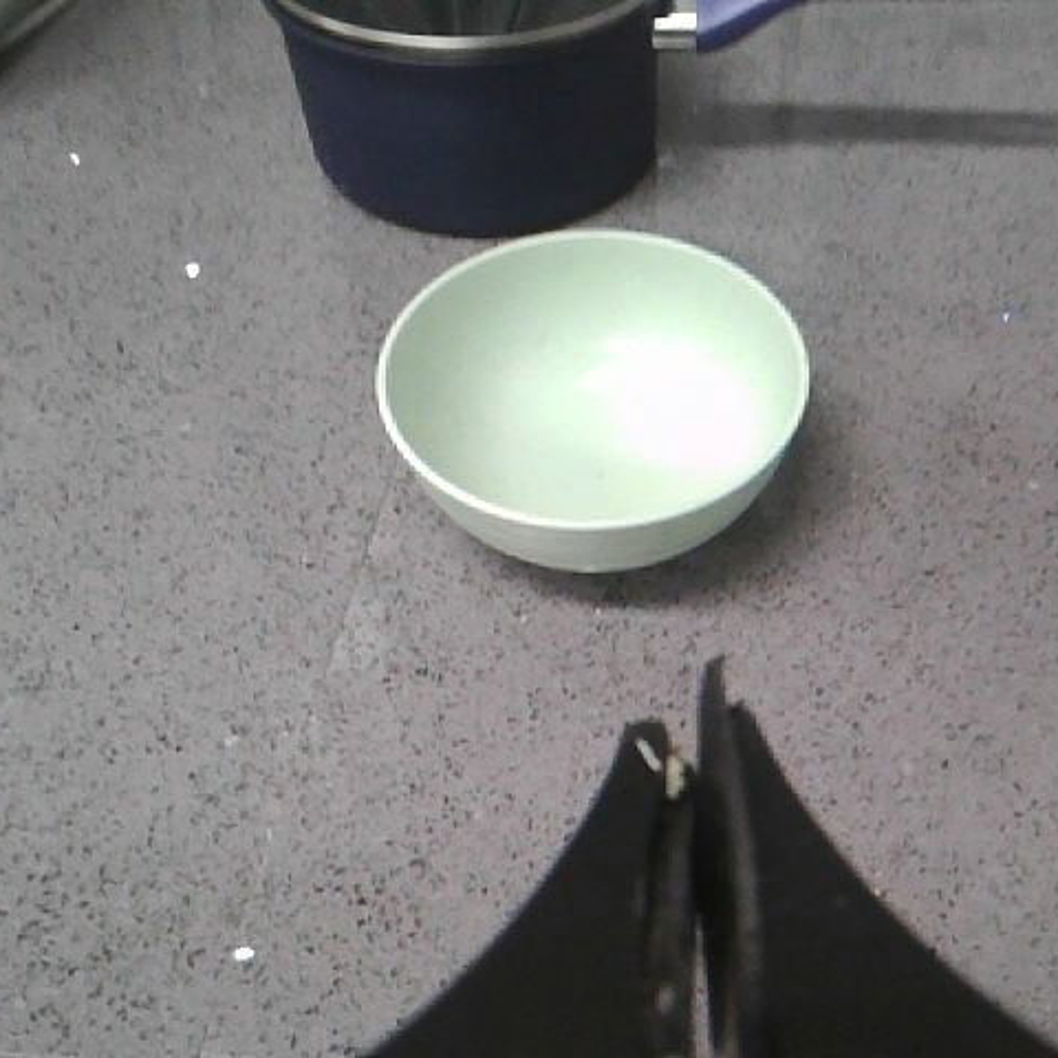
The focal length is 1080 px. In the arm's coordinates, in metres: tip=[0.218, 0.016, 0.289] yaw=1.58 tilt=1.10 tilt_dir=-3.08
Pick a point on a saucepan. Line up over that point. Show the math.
Saucepan: pixel (461, 115)
Going straight down, the gripper lands: below the image
Gap right in the image ≈ -0.092 m
Gap up in the image ≈ 0.346 m
Image right, in the arm's axes = (cos(yaw), sin(yaw)) = (cos(1.58), sin(1.58)) = (-0.009, 1.000)
Image up, in the arm's axes = (-sin(yaw), cos(yaw)) = (-1.000, -0.009)
Move = gap right × image right + gap up × image up = -0.092 × (-0.009, 1.000) + 0.346 × (-1.000, -0.009) = (-0.345, -0.095) m
Goal = tip + move = (0.218, 0.016) + (-0.345, -0.095) = (-0.127, -0.079) m
Length of the move = √((-0.345)² + (-0.095)²) = 0.358 m
Lined up to begin with (within 0.02 m)? 0.358 ≥ 0.02, so no
